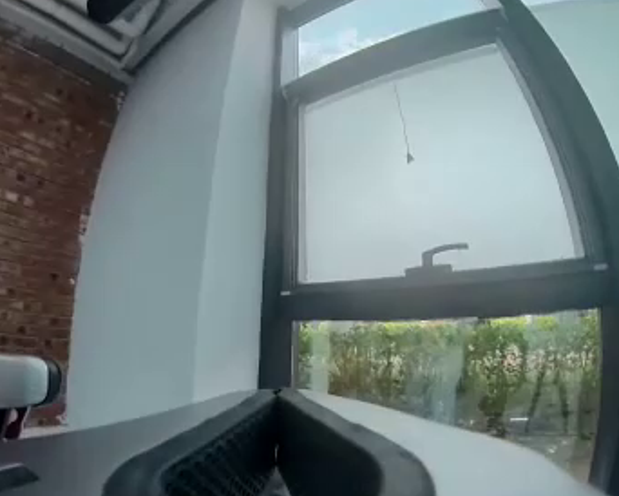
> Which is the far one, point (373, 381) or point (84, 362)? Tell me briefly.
I think point (84, 362).
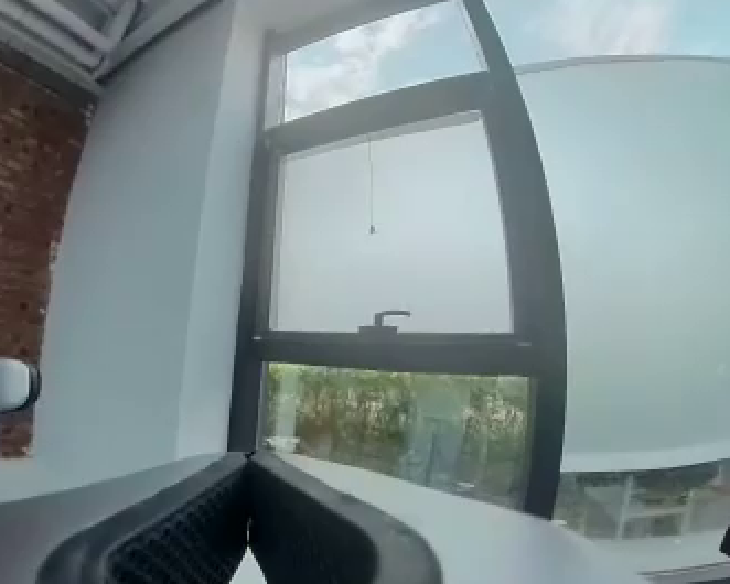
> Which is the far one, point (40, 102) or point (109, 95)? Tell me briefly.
I think point (109, 95).
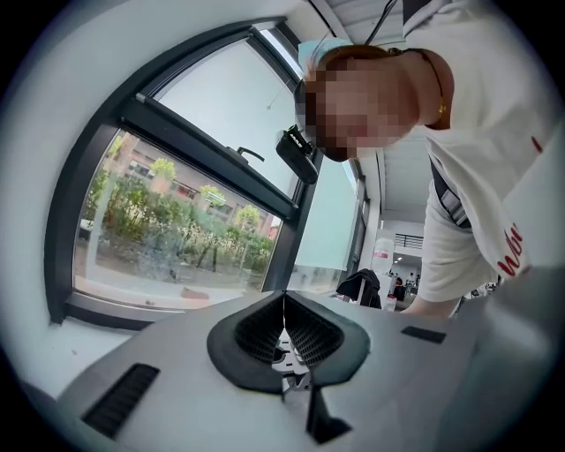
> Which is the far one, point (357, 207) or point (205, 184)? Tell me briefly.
I think point (357, 207).
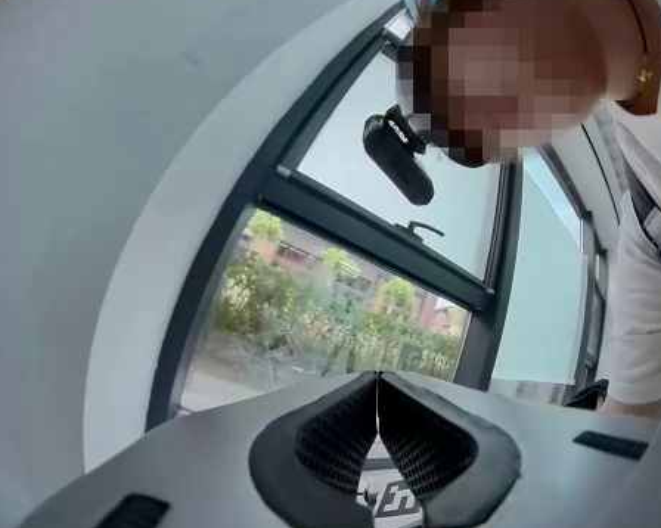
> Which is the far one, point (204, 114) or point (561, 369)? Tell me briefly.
I think point (561, 369).
